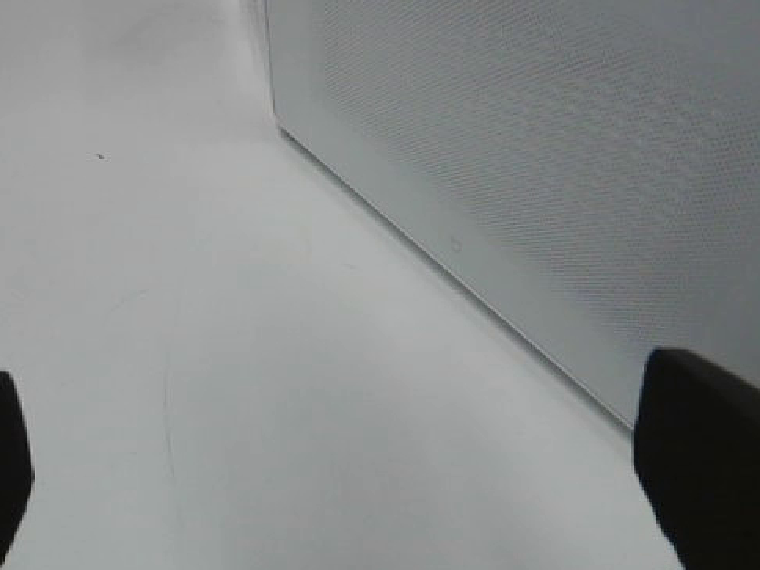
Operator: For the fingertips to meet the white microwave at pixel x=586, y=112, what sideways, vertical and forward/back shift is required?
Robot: It's 3.9 inches to the right, 0.8 inches up and 7.9 inches forward.
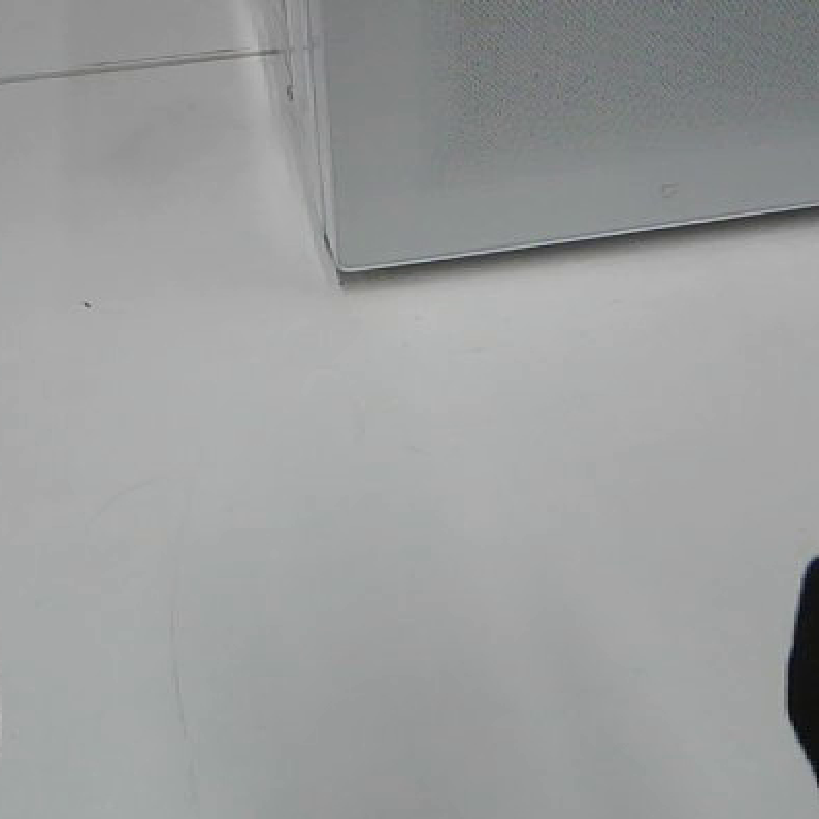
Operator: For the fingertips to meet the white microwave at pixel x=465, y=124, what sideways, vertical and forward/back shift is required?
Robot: It's 1.6 inches to the right, 1.7 inches up and 16.2 inches forward.
